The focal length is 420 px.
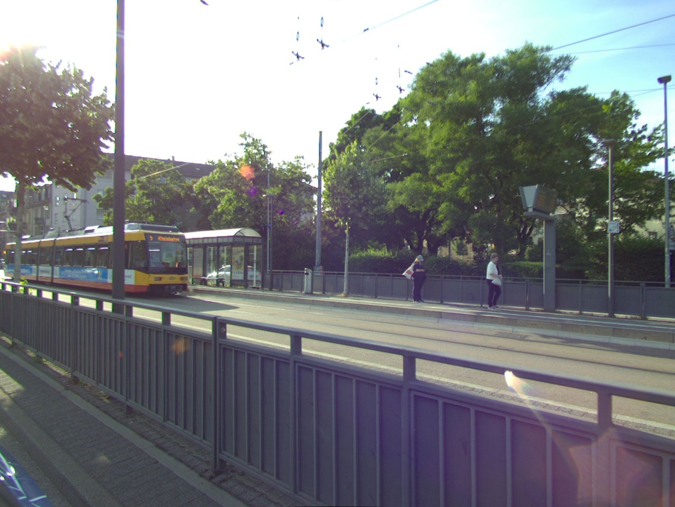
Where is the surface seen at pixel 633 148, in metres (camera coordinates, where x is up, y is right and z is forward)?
(7.44, 21.62, 30.77)

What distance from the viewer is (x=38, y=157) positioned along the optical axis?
8349mm

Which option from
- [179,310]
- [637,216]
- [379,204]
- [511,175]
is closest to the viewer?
[179,310]

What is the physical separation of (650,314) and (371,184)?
9.24 meters

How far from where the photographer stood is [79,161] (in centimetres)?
879

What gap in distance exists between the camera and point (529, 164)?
66.4 feet

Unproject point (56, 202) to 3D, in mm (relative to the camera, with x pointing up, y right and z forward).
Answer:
(8420, -47812, 71657)

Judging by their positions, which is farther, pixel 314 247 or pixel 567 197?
pixel 314 247

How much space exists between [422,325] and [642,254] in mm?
13576

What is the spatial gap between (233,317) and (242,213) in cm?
2572

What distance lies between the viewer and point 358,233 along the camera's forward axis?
122ft

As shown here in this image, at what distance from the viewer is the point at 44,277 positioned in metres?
27.1

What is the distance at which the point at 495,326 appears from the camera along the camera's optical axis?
411 inches

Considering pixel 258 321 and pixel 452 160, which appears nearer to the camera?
pixel 258 321

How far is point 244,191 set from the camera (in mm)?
34842

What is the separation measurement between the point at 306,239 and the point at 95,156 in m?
24.7

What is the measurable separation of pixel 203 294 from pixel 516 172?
1730cm

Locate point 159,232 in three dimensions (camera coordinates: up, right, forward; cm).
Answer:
(91, -791, 1873)

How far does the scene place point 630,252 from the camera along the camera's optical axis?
18856 millimetres

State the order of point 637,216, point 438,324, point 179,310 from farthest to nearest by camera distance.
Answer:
point 637,216
point 179,310
point 438,324

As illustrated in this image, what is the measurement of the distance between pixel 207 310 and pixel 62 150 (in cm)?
688

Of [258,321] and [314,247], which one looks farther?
[314,247]

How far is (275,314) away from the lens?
13196 mm
